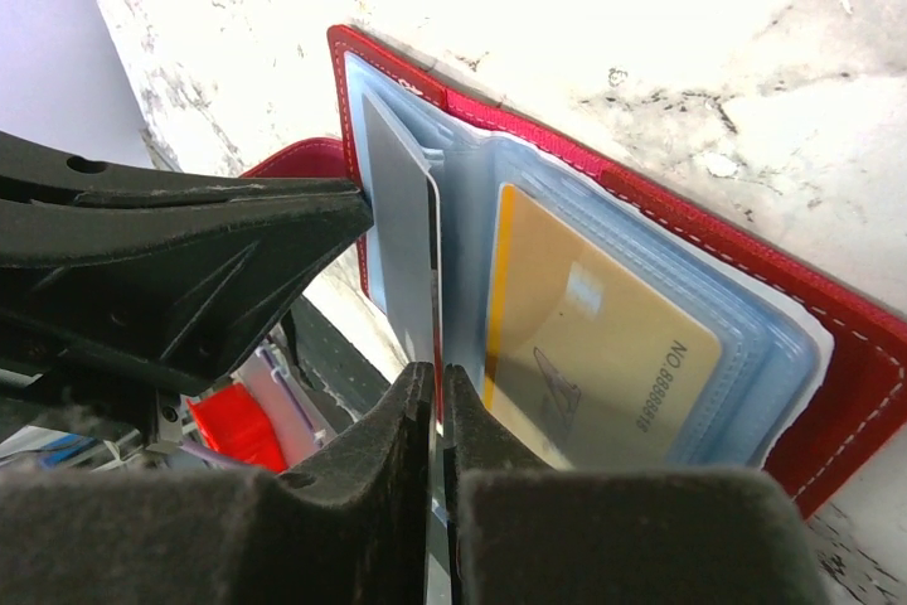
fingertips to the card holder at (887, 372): 10 cm
